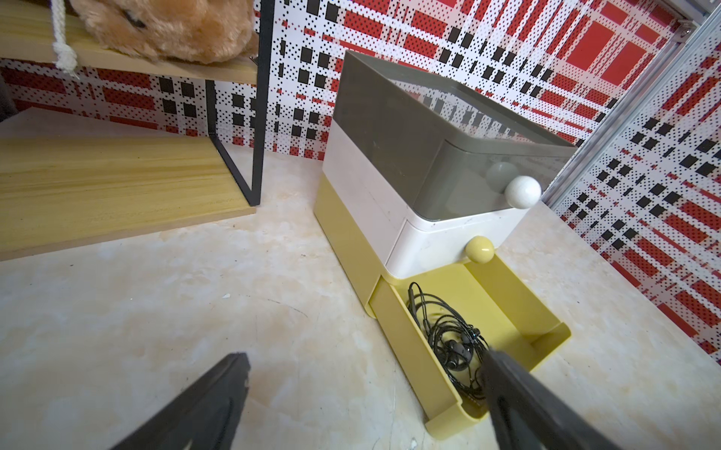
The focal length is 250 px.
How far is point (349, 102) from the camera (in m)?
0.281
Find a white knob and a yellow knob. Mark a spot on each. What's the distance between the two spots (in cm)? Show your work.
White knob: at (522, 192), depth ≈ 22.6 cm
Yellow knob: at (479, 247), depth ≈ 26.8 cm
Difference in the image plane ≈ 5.3 cm
Depth difference = 26.8 − 22.6 = 4.2 cm
Total distance = √(difference in the image plane² + depth difference²) = √(5.3² + 4.2²) = 6.8 cm
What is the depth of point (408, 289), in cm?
34.0
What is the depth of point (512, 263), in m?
0.474
